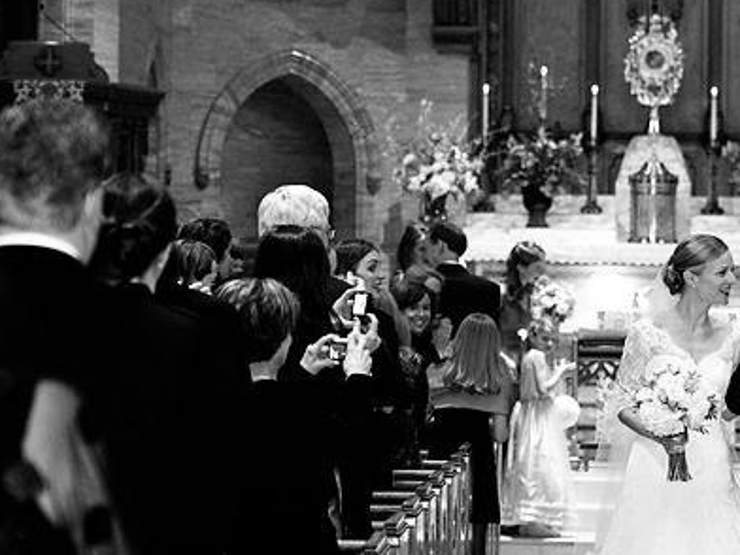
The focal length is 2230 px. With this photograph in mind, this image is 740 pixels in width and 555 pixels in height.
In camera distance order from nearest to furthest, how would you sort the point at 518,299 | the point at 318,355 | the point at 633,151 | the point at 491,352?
1. the point at 318,355
2. the point at 491,352
3. the point at 518,299
4. the point at 633,151

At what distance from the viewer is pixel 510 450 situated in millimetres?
14070

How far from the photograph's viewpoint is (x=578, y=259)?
18454 mm

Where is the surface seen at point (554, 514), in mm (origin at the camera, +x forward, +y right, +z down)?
(13932, 1155, 1487)

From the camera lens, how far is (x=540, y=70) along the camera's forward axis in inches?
868

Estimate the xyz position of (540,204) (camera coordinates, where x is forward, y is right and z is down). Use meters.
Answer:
(19.90, 1.53, -0.65)

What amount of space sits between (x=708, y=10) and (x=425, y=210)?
13.6 ft

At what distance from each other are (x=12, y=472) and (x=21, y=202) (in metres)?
0.86

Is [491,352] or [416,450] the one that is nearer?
[416,450]

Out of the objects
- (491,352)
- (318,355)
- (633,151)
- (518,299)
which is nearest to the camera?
(318,355)

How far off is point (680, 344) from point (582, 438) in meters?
8.37

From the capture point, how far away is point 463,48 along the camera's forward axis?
70.2 ft

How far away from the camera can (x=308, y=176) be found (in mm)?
22216

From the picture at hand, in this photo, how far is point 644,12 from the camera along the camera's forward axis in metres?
22.0

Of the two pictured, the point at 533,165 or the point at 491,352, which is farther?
the point at 533,165

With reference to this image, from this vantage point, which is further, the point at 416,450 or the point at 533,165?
the point at 533,165

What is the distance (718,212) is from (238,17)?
4.81 metres

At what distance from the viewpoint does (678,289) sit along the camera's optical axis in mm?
8068

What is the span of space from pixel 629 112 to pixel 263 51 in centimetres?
375

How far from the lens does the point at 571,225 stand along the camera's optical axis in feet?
68.2

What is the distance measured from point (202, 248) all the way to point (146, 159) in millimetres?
10374

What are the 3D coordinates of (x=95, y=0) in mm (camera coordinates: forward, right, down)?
(17384, -2129, -2146)

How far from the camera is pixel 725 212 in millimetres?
20734
